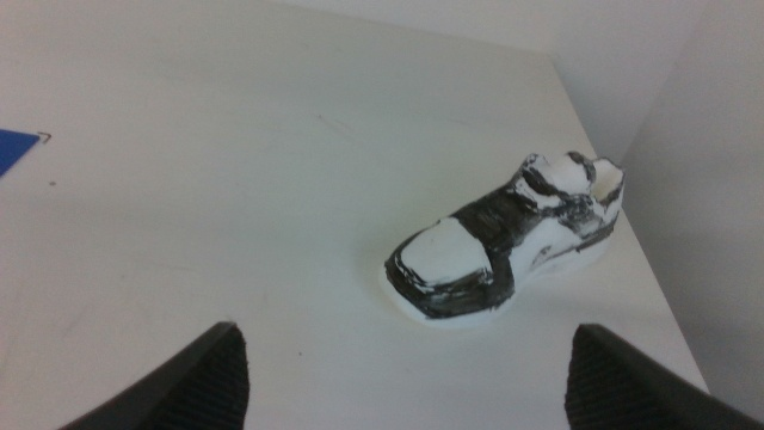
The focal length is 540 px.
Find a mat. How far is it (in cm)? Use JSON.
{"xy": [18, 147], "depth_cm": 34.4}
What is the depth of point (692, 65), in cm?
59.3
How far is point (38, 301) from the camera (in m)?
0.256
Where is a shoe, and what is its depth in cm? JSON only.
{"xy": [507, 240], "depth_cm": 27.9}
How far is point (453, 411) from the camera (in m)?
0.247
